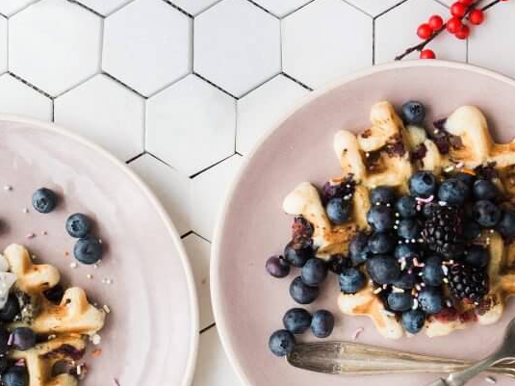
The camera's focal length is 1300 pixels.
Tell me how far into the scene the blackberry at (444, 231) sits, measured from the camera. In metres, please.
roughly 0.659 m
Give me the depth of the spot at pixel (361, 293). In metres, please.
roughly 0.694 m
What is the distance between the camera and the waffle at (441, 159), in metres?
roughly 0.692 m
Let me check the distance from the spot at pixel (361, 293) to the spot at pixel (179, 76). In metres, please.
roughly 0.163 m
